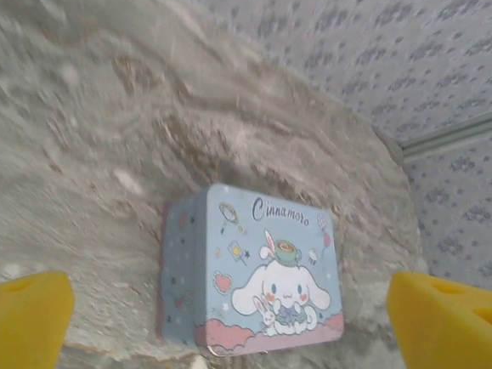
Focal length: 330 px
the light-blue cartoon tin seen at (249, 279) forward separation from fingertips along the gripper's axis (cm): 13.6
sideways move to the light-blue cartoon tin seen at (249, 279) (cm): right 1.8
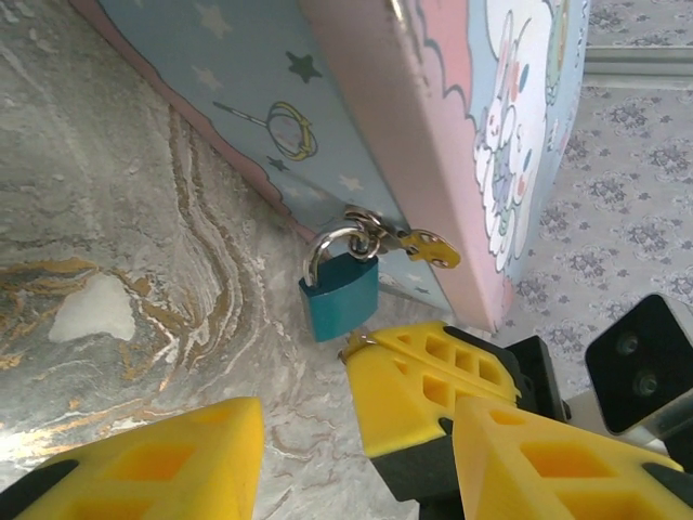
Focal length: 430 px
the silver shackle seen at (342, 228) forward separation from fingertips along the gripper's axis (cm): 4.1
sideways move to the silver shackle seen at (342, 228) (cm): left 0.4
